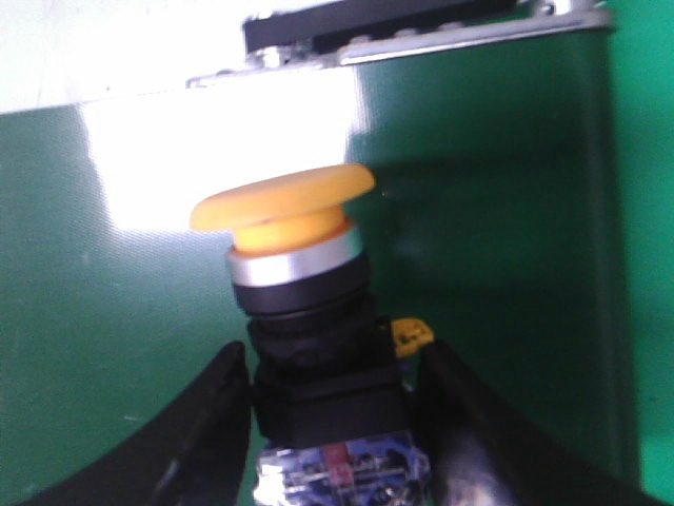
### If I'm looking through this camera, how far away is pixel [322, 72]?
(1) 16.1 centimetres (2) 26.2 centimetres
1

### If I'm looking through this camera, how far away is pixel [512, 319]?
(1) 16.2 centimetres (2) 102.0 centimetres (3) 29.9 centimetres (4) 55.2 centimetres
1

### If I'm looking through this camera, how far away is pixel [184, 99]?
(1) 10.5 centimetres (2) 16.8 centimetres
2

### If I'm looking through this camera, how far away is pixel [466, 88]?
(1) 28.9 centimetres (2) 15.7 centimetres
2

